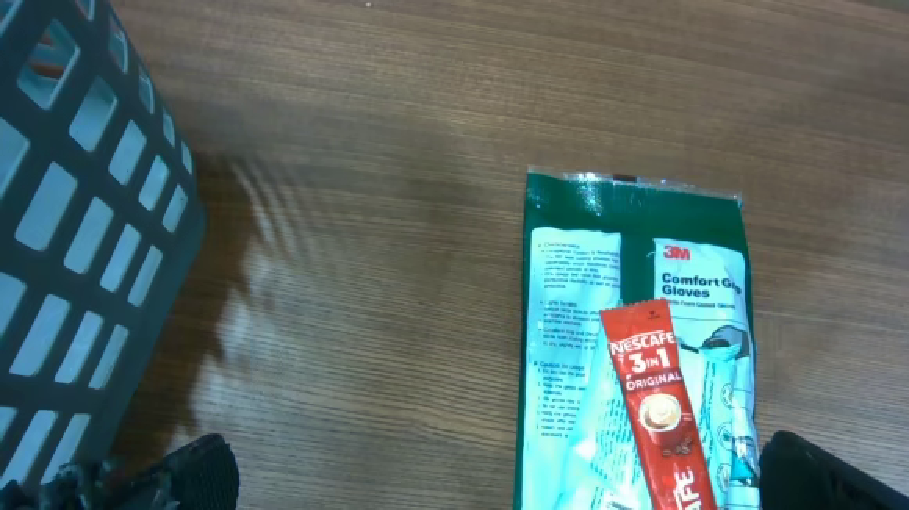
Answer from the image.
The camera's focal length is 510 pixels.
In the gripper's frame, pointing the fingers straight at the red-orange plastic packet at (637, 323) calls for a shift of 2.5 inches right and 1.9 inches down.
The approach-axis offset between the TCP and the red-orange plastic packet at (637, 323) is 5.3 inches.
